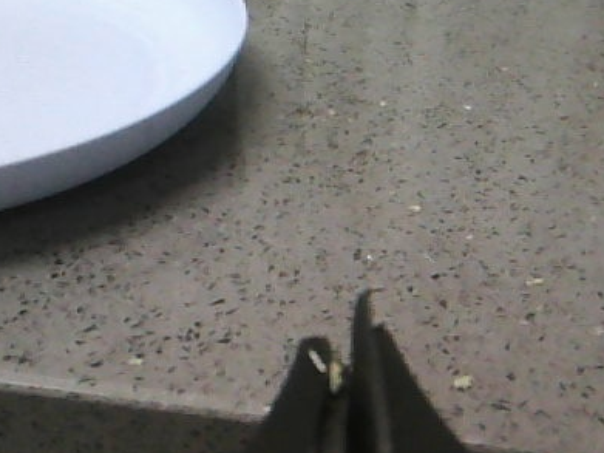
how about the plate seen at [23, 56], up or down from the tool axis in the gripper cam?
Up in the wrist-cam view.
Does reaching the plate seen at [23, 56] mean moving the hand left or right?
The plate seen at [23, 56]? left.
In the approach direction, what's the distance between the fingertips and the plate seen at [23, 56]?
It's 20.7 centimetres.
